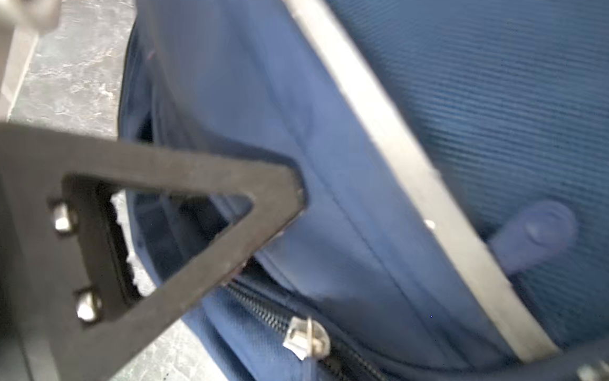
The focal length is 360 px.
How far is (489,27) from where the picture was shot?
0.106 meters

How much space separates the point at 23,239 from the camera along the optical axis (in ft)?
0.278

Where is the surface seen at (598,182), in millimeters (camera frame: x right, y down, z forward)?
(78, -2, 92)

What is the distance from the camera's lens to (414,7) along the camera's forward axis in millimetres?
115

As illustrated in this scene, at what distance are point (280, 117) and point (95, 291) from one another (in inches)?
2.78

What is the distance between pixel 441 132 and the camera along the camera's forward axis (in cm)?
10.4

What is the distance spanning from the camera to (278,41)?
0.395ft

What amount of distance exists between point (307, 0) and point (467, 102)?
0.061m

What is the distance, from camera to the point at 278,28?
0.396ft

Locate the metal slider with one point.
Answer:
[307, 339]

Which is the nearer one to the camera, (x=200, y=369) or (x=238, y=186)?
(x=238, y=186)

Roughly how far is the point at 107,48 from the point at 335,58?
0.323 meters

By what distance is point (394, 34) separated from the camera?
114mm

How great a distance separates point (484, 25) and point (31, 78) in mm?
462

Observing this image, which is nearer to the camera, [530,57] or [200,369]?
[530,57]

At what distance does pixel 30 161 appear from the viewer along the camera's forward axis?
0.087 m

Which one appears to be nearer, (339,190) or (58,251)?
(58,251)

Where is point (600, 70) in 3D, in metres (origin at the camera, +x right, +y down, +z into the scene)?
(0.080, -0.030, 0.096)
